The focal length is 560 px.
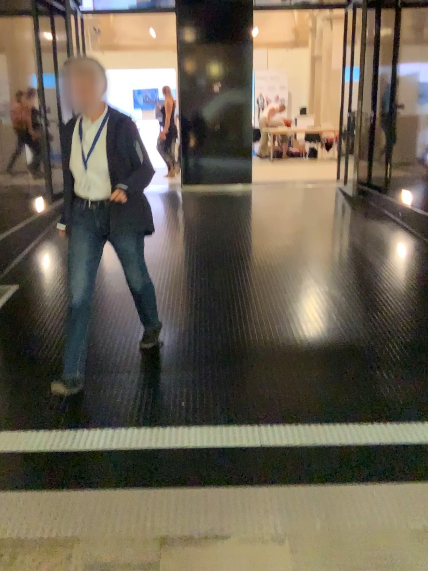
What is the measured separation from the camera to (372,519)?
216 cm

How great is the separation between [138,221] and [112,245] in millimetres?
278

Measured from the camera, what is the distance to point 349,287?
4.36m

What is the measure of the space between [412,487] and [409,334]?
145 cm

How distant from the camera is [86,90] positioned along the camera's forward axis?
281 centimetres

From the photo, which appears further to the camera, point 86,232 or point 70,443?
point 86,232

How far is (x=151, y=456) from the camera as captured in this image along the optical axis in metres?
2.50

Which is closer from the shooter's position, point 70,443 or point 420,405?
point 70,443

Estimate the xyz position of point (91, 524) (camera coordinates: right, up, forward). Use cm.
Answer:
(-46, -90, 214)

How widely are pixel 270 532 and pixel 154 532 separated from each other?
0.43 meters

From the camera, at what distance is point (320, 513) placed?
7.16ft

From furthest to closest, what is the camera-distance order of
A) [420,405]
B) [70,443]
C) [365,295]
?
[365,295]
[420,405]
[70,443]

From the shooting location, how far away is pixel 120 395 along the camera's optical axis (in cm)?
304

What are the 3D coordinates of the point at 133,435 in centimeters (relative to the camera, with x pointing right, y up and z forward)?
(-38, -70, 265)

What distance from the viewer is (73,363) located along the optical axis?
2952 millimetres

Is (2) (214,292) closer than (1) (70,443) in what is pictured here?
No

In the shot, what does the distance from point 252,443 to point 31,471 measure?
981mm

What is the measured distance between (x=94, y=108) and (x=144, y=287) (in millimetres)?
1048

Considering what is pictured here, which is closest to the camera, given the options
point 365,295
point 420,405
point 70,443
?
point 70,443

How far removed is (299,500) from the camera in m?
2.25

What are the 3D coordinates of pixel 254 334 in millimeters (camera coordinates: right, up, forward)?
(267, -325, 3707)

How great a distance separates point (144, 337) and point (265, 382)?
32.9 inches

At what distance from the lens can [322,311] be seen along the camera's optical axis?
4.01 metres
